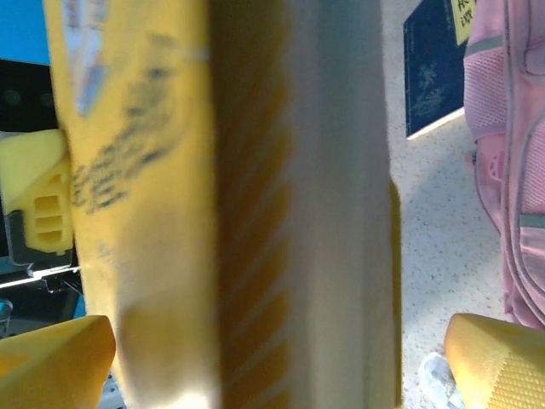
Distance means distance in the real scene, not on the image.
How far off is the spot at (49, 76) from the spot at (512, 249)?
about 33.2 cm
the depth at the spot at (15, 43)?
about 52.4 cm
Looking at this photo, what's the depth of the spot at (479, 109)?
about 30.5 cm
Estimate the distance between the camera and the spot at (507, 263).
about 25.7 cm
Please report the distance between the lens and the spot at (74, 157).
about 13.0 cm
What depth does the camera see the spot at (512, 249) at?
about 23.9 cm
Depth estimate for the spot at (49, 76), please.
about 20.2 cm
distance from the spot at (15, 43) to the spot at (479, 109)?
about 66.0 cm
